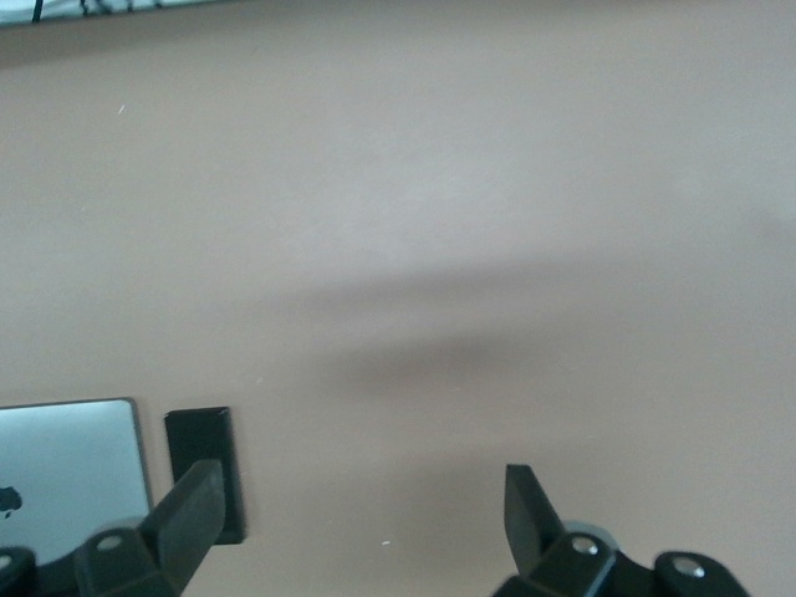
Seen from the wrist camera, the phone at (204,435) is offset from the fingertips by twenty centimetres left.
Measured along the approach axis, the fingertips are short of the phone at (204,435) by thirty-five centimetres.
